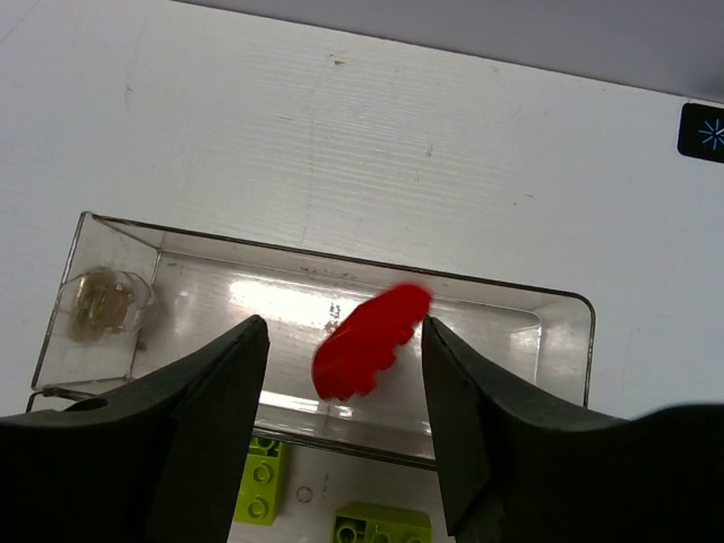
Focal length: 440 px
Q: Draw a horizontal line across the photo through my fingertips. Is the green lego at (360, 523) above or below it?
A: Below
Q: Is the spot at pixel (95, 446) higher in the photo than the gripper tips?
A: No
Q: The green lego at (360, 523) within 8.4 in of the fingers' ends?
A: Yes
